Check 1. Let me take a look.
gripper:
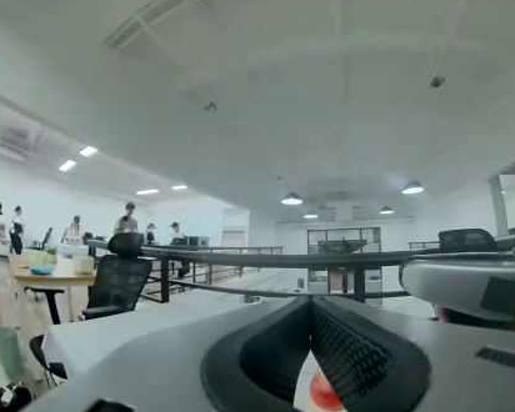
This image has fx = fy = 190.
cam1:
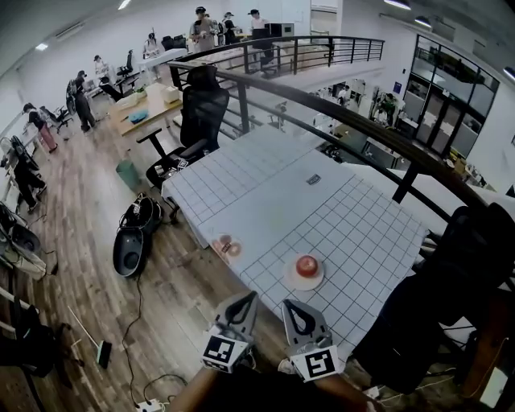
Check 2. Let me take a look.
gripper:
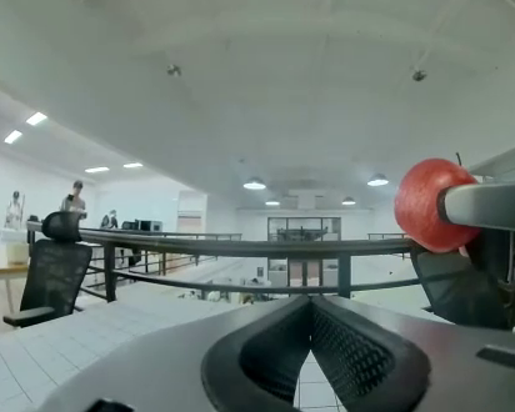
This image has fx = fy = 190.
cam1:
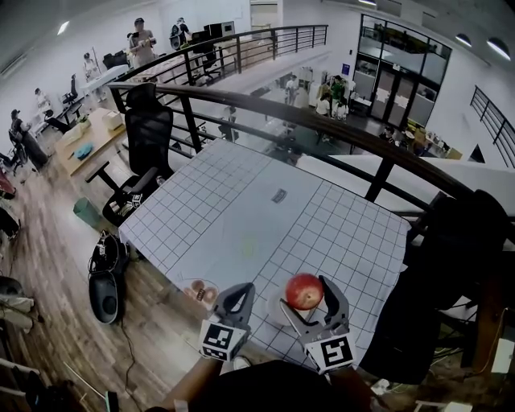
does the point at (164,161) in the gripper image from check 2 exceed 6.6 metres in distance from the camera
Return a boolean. false
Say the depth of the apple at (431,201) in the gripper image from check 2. around 0.09 metres
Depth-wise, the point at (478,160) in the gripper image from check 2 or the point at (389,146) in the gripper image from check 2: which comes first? the point at (478,160) in the gripper image from check 2
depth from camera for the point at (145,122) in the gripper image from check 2 around 2.93 metres
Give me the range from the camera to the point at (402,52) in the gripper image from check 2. around 1.63 metres
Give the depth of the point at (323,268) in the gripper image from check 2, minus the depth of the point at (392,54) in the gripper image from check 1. 5.20 metres
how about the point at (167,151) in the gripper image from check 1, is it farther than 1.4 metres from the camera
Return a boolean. true
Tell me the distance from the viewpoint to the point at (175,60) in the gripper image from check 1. around 2.44 metres
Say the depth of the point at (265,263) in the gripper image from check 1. around 1.11 metres
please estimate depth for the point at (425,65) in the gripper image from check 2 around 1.61 metres
